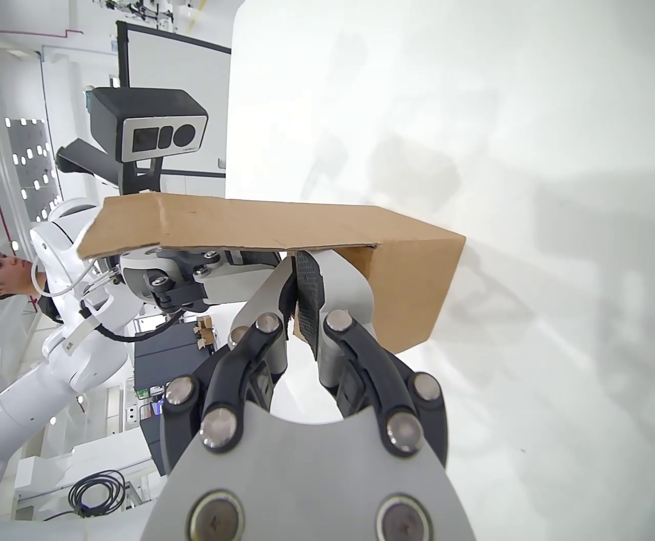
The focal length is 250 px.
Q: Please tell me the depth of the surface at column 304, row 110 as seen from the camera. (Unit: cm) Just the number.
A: 28.4
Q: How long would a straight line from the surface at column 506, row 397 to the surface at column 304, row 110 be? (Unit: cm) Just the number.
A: 32.3
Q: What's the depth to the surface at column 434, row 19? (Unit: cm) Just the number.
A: 14.4
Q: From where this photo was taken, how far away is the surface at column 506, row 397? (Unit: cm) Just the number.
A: 13.4
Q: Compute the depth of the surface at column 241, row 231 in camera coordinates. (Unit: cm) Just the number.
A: 10.5
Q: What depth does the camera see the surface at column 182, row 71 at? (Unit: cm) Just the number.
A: 63.1
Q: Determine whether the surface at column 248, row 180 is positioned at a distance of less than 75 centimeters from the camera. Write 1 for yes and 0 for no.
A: 1
